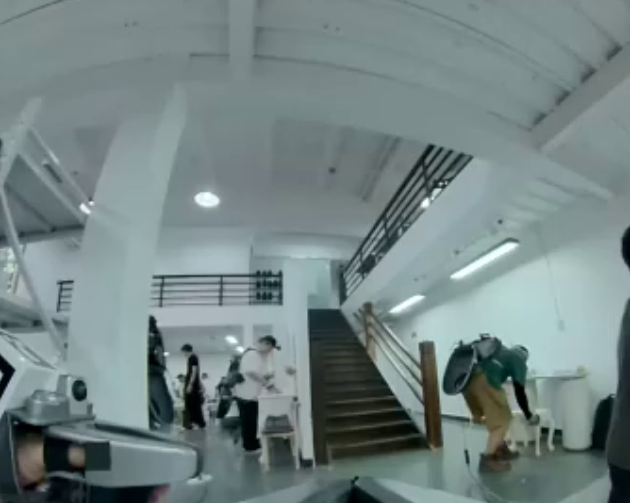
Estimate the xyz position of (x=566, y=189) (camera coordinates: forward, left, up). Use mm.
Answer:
(2308, -2445, 804)

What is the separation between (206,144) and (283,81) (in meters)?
4.198

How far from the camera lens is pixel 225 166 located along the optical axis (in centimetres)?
578.8

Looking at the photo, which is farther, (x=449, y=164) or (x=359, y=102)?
(x=449, y=164)

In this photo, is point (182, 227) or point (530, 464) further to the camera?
point (182, 227)

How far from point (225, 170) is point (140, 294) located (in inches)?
204.56

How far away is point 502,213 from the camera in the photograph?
282.9 centimetres

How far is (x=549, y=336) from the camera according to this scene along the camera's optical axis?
2411mm

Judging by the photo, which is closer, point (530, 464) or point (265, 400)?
point (530, 464)

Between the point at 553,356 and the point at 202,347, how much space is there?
6.141 meters

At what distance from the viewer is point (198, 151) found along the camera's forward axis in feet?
17.648

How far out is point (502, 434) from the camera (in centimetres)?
164.8

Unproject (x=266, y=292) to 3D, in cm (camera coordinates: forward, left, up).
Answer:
(649.1, 109.9, -90.8)

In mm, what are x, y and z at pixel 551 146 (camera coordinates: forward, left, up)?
(1652, -1587, 861)

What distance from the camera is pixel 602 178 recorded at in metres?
1.953

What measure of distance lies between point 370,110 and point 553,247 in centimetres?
259.3

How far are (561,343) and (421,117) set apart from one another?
8.711ft

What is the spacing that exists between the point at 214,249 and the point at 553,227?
653.1cm

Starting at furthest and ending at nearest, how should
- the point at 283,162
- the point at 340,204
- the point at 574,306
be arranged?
1. the point at 340,204
2. the point at 283,162
3. the point at 574,306

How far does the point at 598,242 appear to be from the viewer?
205.9cm

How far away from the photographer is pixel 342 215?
689.2cm

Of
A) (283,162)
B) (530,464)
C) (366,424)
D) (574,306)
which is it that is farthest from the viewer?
(283,162)

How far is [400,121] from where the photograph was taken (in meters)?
1.715
